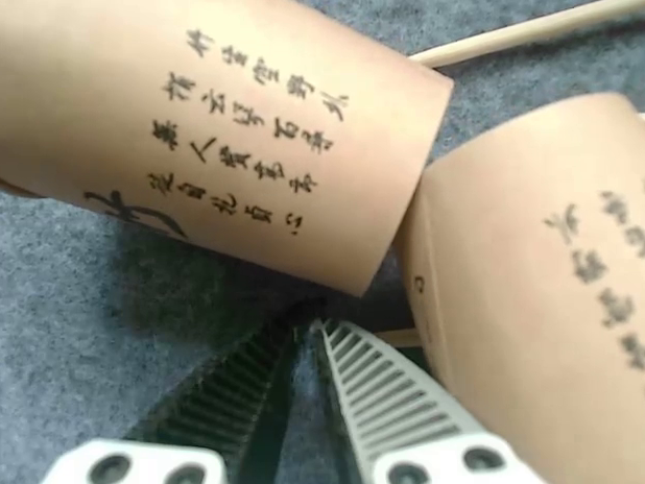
lens-to-point at (13, 285) distance: 15 cm
farther one between the point at (1, 321) and the point at (542, 418): the point at (1, 321)
distance from camera to the point at (151, 223): 10 cm
sensor-to-point at (490, 155) distance: 8 cm
the point at (610, 428) observed depth: 6 cm
